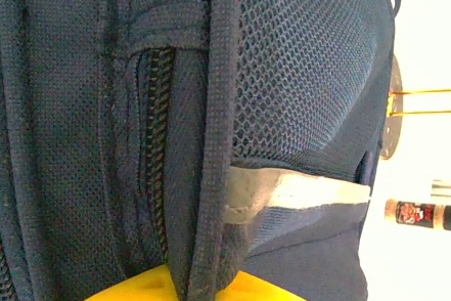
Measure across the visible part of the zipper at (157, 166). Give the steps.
Actual span: about 3.4 cm
Edges: (155, 233), (161, 48)
Span in the image = sqrt((161 - 155)^2 + (233 - 48)^2) = 185 px
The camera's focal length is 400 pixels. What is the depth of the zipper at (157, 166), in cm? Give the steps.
Depth = focal length * actual span / span in the image = 400 * 3.4 / 185 = 7.4 cm
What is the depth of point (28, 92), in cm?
8.3
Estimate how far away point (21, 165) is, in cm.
8.3
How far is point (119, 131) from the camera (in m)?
0.081
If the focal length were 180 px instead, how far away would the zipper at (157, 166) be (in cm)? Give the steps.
Depth = focal length * actual span / span in the image = 180 * 3.4 / 185 = 3.3 cm
